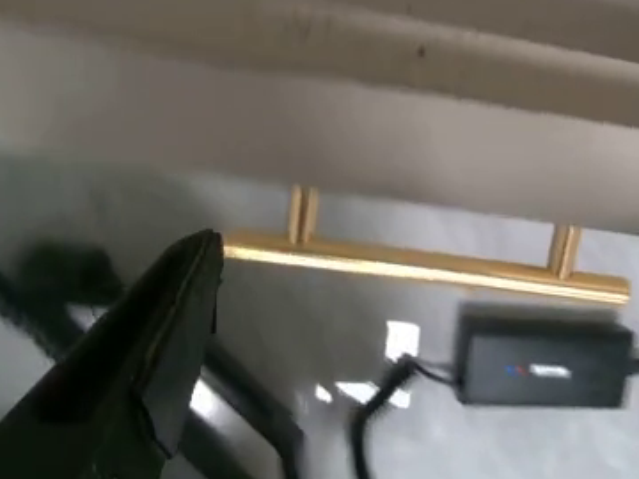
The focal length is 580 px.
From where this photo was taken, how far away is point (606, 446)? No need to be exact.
About 30in.
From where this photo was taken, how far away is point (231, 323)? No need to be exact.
About 28in.
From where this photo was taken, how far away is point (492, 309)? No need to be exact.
About 28in.
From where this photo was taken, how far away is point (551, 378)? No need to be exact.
About 28in.
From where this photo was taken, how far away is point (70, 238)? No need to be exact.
About 26in.
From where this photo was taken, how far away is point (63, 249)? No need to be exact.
About 26in.
